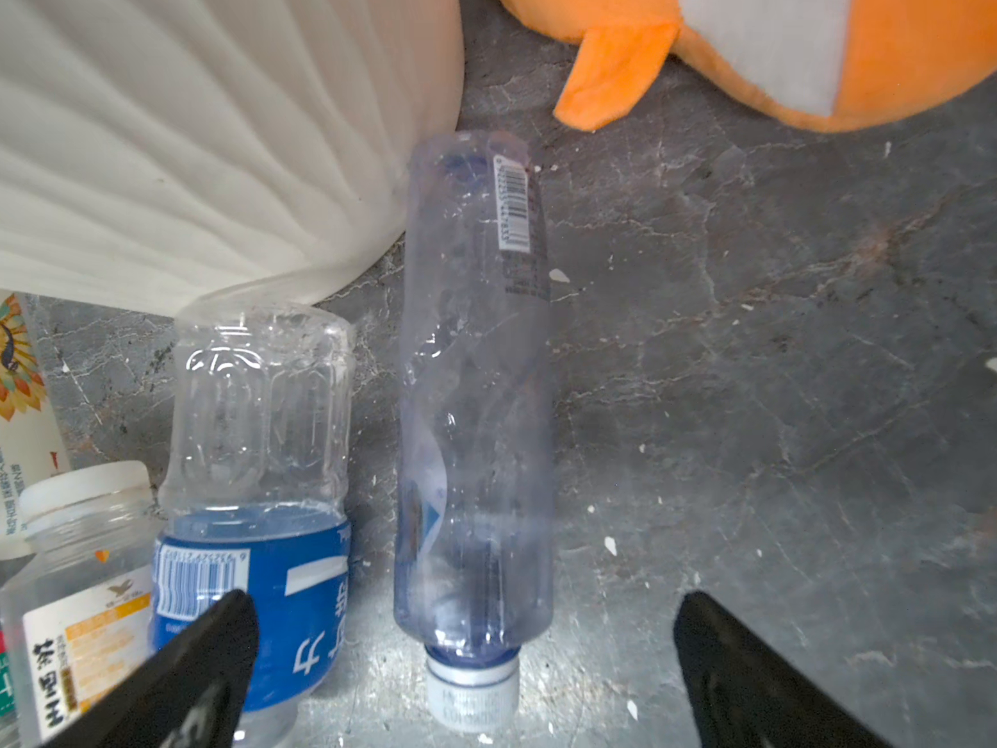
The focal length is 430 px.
Input: Measuring in pixels up from the bottom edge of the photo, is the barcode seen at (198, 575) at a greater height than the orange shark toy? Return JSON.
Output: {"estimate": "no"}
Input: If a wiper moved leftward across the whole photo, which would it pass later, the orange shark toy or the barcode? Return JSON.
Output: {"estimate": "the barcode"}
Input: Ignoring the half of the frame that the blue-labelled bottle seen at (254, 487) is in, which half remains to look at, right or left? Return JSON.
Output: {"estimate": "right"}
Input: Say someone nudges the blue-labelled bottle seen at (254, 487) straight toward the middle of the picture. Would it slide right or left? Return JSON.
Output: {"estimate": "right"}
Input: If the barcode is struck on the side facing away from the orange shark toy, which way does it get knocked from the camera's view, right or left? Return JSON.
Output: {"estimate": "right"}
Input: If you crop this photo a little at a time from the top edge, which of the orange shark toy or the barcode gets cut off first? Return JSON.
Output: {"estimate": "the orange shark toy"}
